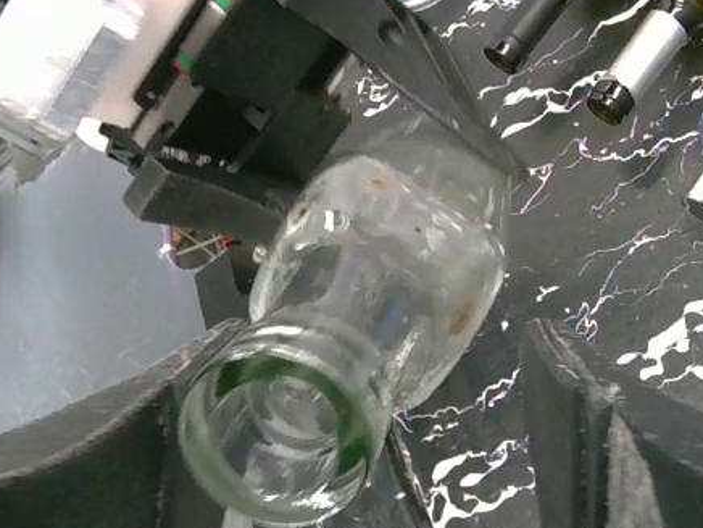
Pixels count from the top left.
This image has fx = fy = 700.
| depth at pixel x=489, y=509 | 42 cm |
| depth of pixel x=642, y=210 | 43 cm |
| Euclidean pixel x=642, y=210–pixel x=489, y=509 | 21 cm |
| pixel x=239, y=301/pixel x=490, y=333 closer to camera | pixel x=490, y=333 |
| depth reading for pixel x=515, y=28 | 47 cm |
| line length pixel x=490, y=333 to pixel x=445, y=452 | 8 cm |
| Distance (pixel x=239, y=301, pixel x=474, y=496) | 27 cm |
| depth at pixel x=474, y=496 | 42 cm |
